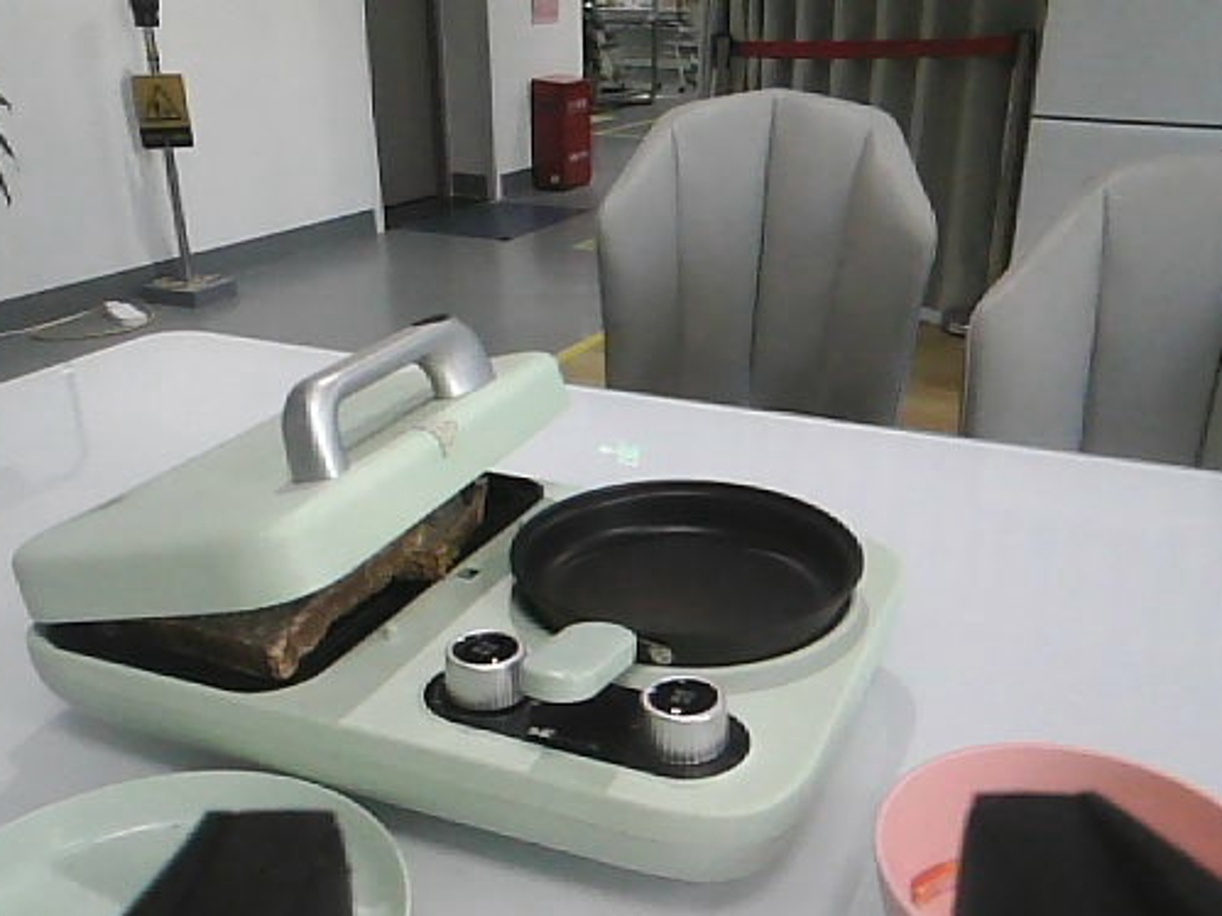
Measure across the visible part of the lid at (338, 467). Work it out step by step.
Physical size ≈ 26.1 cm
Edge pixels: (77, 621), (536, 352)
Size in the image = √((536 - 77)² + (621 - 352)²) = 532 px
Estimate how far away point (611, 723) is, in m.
0.461
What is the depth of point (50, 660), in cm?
52.4
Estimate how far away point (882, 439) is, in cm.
91.6
